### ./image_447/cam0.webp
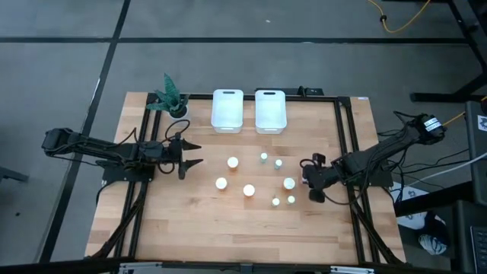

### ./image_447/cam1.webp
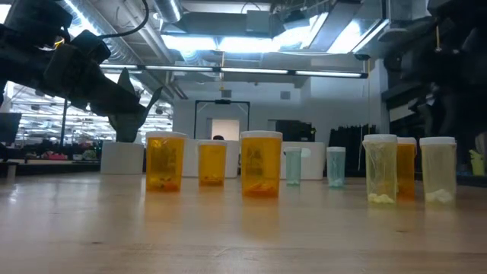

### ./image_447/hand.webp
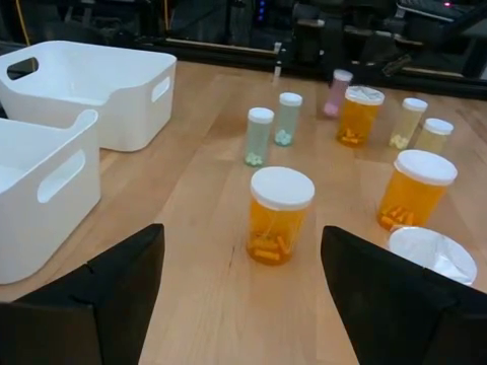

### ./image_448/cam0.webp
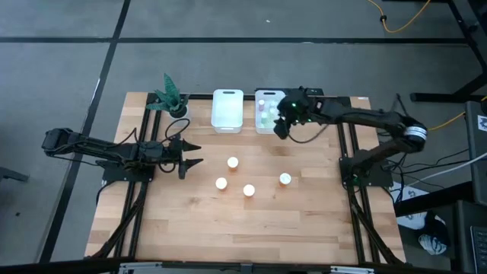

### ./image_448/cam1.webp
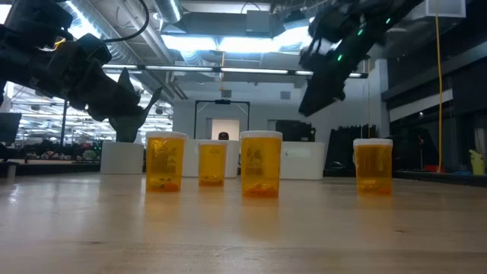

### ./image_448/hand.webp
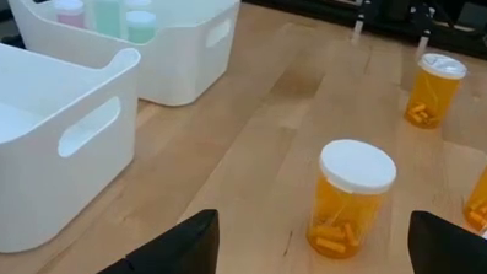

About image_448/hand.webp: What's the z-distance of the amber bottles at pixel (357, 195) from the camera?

about 0.224 metres

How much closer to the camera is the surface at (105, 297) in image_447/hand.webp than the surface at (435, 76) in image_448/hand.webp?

0.333 metres

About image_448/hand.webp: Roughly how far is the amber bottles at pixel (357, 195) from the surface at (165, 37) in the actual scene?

about 0.217 metres

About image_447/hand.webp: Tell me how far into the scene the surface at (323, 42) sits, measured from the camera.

about 0.491 metres

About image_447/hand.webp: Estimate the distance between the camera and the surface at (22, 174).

about 0.318 metres

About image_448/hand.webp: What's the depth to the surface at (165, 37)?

about 0.350 metres

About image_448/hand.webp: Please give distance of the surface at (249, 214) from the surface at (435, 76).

about 0.250 metres

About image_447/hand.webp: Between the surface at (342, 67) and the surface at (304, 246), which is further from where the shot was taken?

the surface at (342, 67)

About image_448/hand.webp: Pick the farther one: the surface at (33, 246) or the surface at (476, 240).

the surface at (33, 246)

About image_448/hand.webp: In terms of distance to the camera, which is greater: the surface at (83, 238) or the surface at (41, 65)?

the surface at (41, 65)

